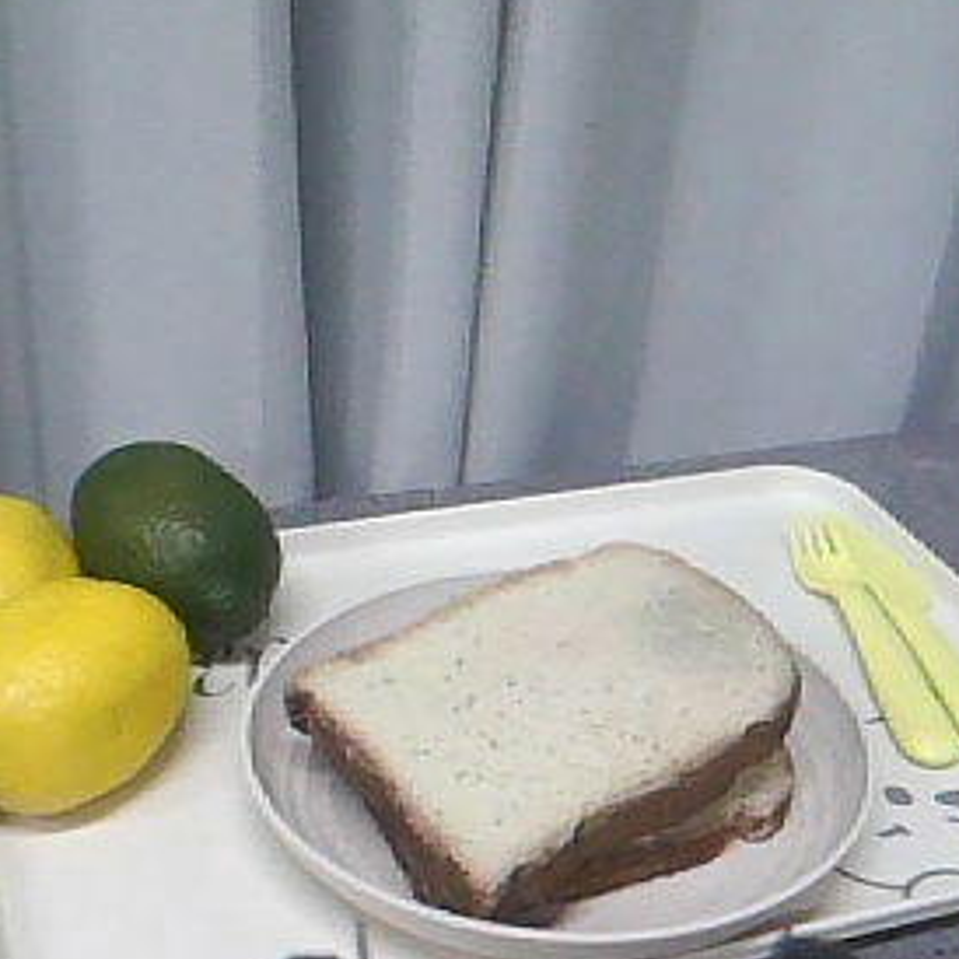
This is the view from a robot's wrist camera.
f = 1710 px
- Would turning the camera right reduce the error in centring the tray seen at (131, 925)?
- no
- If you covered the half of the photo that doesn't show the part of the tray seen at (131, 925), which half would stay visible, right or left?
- left
